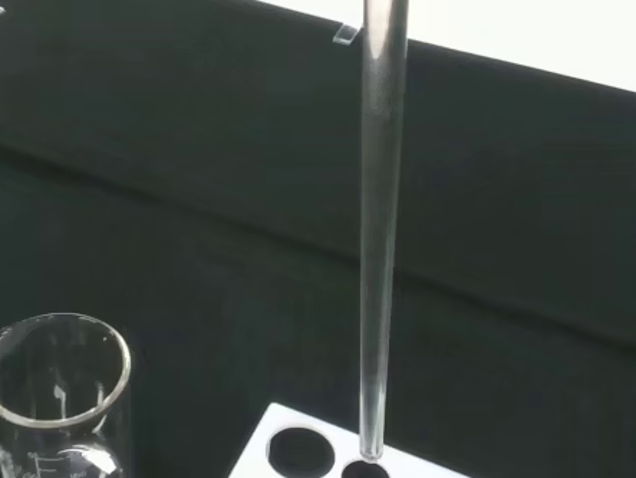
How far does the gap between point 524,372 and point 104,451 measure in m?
0.281

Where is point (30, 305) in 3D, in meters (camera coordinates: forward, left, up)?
(0.557, 0.185, -0.043)

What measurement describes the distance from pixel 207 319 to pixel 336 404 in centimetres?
10.4

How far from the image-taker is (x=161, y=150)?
70.7cm

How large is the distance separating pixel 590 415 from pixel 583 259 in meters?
0.152

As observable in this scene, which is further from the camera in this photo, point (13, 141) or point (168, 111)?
point (168, 111)

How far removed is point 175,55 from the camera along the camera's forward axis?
2.720 ft

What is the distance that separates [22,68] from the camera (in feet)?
2.565

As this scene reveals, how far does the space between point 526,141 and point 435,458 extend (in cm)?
36.3

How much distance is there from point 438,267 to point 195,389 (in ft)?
0.681

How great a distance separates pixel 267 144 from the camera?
73.1 cm

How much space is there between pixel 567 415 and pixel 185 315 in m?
0.245

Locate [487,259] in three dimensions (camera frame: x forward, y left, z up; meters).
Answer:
(0.645, -0.123, -0.015)

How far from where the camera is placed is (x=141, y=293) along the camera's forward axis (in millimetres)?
576

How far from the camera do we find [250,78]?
2.660 ft

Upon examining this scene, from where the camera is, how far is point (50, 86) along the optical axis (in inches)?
29.98

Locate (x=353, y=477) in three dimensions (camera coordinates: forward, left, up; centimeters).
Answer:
(38.6, -1.6, -10.6)

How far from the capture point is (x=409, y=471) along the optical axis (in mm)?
390

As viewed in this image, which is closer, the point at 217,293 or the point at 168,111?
the point at 217,293

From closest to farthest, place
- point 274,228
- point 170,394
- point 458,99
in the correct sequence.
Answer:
point 170,394 < point 274,228 < point 458,99

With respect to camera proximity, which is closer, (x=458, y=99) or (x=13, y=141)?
(x=13, y=141)

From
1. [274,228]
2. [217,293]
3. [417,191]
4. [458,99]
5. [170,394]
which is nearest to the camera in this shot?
[170,394]

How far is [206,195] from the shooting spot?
66.6cm
